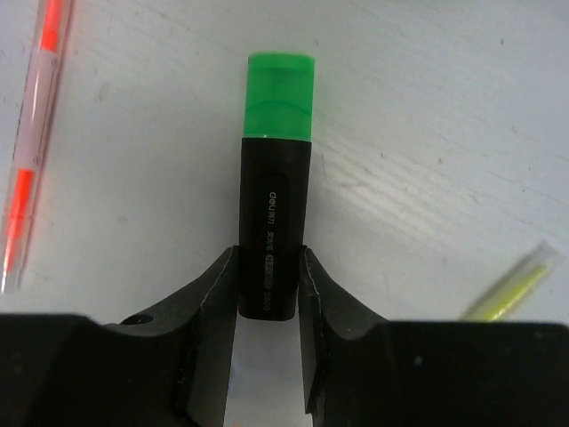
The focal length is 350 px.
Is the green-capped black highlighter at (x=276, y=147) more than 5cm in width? No.
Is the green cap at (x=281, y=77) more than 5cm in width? No.
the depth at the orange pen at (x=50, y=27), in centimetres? 13.8cm.
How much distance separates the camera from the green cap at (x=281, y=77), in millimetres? 128mm.
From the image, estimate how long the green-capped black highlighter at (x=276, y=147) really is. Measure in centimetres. 10.2cm.
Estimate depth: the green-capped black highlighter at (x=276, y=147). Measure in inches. 5.1in.
